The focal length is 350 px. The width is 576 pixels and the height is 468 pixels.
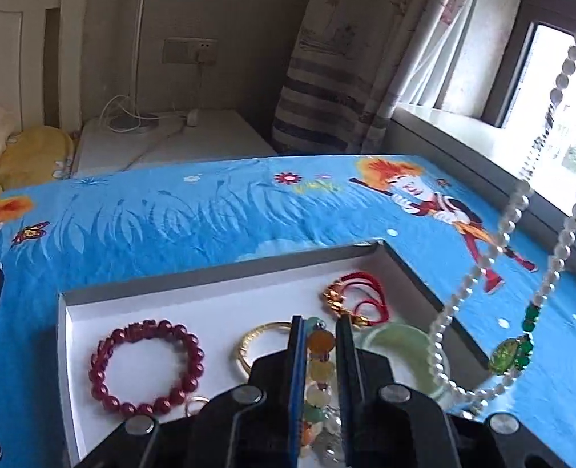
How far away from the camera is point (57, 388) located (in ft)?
0.60

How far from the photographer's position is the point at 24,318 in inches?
8.57

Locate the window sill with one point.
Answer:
(466, 134)

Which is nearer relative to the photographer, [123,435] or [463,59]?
[123,435]

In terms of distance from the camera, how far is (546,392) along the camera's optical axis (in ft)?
0.78

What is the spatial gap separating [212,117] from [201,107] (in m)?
0.08

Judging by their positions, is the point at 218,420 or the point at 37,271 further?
the point at 37,271

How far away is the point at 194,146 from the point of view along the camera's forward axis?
854 mm

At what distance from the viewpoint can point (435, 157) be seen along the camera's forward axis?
0.67 meters

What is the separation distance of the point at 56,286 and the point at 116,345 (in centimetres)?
8.9

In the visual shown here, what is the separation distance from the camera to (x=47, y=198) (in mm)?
341

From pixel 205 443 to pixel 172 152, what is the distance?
0.84m

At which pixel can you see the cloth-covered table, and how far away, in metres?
[152, 220], 0.347 metres

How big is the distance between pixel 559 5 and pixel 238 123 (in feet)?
3.42

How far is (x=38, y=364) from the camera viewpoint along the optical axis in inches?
7.58

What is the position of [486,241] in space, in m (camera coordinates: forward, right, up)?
(0.437, 0.277, -0.009)

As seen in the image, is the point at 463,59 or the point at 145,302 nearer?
the point at 145,302

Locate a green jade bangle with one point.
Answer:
(398,342)

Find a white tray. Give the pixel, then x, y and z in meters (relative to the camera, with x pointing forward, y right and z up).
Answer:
[221,299], at (0.274, -0.054, -0.052)

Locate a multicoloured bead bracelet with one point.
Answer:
[321, 379]

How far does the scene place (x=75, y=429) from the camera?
0.15 meters

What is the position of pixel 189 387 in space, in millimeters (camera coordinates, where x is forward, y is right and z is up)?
(201, -64, -96)

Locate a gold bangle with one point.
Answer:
(261,342)
